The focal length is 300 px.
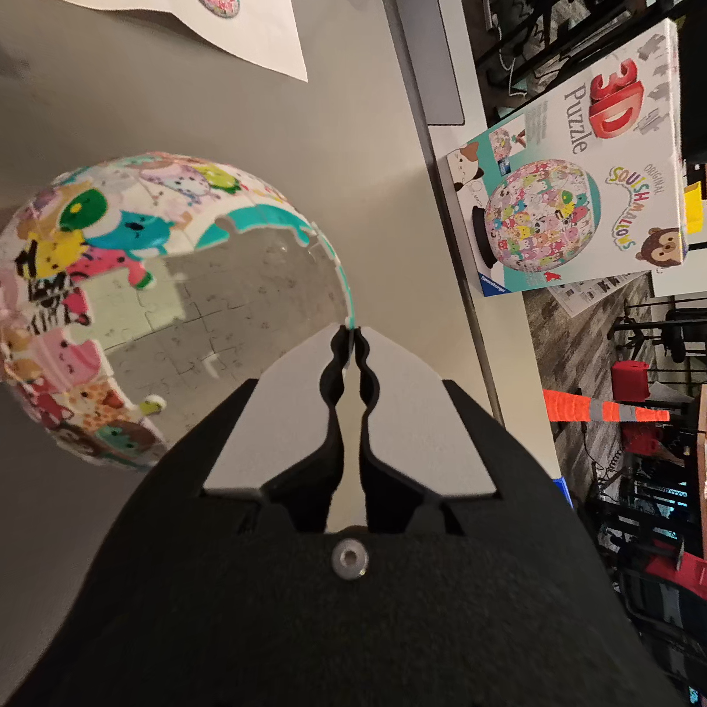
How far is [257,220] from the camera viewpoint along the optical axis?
0.307 ft

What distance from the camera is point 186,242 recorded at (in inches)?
3.15

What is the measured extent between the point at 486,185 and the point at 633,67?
138 millimetres

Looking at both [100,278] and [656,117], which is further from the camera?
[656,117]

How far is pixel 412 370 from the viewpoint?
98 millimetres

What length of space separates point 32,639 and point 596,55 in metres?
1.89

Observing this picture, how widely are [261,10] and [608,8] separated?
236.0 cm

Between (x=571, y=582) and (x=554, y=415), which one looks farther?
(x=554, y=415)

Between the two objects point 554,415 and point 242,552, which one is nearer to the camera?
point 242,552

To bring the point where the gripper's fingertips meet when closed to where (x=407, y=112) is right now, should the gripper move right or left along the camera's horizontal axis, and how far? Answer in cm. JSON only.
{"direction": "right", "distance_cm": 6.1}

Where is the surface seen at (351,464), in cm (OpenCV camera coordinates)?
(-0.2, 10.2, 27.3)

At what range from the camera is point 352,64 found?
0.920ft

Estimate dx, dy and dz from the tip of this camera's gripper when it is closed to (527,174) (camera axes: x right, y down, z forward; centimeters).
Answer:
(19.1, -18.6, 18.2)

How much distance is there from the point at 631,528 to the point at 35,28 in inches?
149.79

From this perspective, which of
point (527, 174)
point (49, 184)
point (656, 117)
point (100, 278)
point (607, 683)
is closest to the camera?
point (607, 683)

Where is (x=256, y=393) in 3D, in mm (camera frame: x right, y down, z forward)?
(-29, 12, 88)

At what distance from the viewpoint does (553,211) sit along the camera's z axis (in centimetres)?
32.5

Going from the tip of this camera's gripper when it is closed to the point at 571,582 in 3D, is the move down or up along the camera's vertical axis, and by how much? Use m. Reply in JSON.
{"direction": "down", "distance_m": 0.049}

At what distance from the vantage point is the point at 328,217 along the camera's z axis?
10.33 inches

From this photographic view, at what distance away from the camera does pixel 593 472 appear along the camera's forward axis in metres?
2.94

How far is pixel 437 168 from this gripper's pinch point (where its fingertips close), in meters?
0.33

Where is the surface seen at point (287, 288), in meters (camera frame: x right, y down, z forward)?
(-0.024, -0.023, 0.105)

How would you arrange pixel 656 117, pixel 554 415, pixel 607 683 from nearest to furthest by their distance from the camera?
1. pixel 607 683
2. pixel 656 117
3. pixel 554 415

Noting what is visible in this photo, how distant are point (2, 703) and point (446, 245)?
1.552 feet

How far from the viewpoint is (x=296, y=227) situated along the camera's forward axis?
0.10 metres

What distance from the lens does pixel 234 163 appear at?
0.21 metres

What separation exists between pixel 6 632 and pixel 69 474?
0.07m
